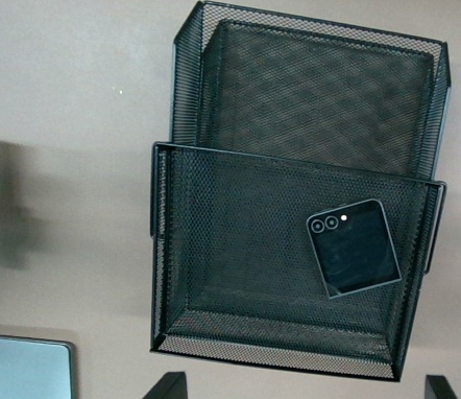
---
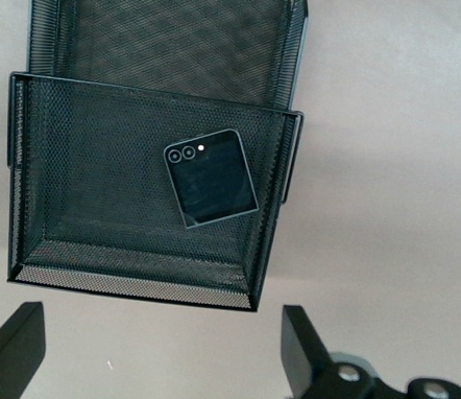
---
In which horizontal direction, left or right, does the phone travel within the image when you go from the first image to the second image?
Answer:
Left
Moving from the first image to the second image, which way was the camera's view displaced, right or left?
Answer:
Right
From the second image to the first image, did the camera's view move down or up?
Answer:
Up
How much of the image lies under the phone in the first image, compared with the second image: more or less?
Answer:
Less
